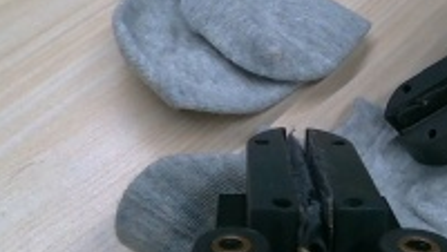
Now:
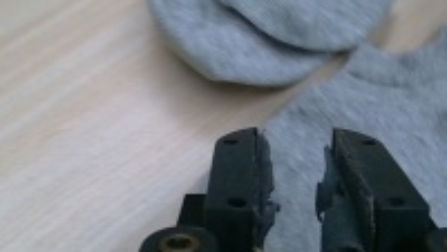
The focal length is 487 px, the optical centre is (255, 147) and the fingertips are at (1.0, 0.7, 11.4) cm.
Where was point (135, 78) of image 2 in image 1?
[107, 107]
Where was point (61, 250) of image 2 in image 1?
out of view
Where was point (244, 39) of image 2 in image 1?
[213, 65]
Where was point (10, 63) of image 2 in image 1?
out of view
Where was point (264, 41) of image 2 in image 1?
[233, 68]
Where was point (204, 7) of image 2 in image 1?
[176, 32]
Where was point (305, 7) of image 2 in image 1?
[273, 37]
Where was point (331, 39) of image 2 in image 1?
[299, 69]
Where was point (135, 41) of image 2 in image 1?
[106, 69]
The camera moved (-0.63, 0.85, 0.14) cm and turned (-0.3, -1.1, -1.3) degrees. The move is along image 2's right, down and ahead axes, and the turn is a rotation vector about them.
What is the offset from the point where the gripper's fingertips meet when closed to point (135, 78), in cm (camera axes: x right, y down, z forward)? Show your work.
Same point in image 1: (107, 107)
Lens distortion: small
With the camera's turn undone = (107, 107) rotated by (0.3, 1.1, 1.3) degrees = (118, 101)
Parallax in y = 101 - 78 = 23 px
Pixels from centre = 101 - 147 = -46 px
Depth = (focal length * move down - pixels from centre * move ahead) / parallax = (487 * 0.85 - (-46) * 0.14) / 23 = (413.95 - (-6.44)) / 23 = 420.39 / 23 = 18.3 cm
Right of the camera = (x - centre x) * depth / focal length = (135 - 255) * 18.3 / 487 = -4.5 cm
Down from the camera = (y - centre y) * depth / focal length = (78 - 147) * 18.3 / 487 = -2.6 cm
From the fingertips = (right, down, depth) - fingertips = (-4.5, -2.6, 18.3) - (1.0, 0.7, 11.4) = (-5.5, -3.3, 6.9) cm
Would the fingertips close on that exact spot? no
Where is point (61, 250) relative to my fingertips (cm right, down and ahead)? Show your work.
Same point in image 1: out of view, so can't triangulate
Depth ≈ 14.1 cm
Right of the camera = (x - centre x) * depth / focal length = (61 - 255) * 14.1 / 487 = -5.6 cm
Down from the camera = (y - centre y) * depth / focal length = (250 - 147) * 14.1 / 487 = 3.0 cm
From the fingertips = (right, down, depth) - fingertips = (-5.6, 3.0, 14.1) - (1.0, 0.7, 11.4) = (-6.6, 2.3, 2.7) cm
Would the fingertips close on that exact spot? no
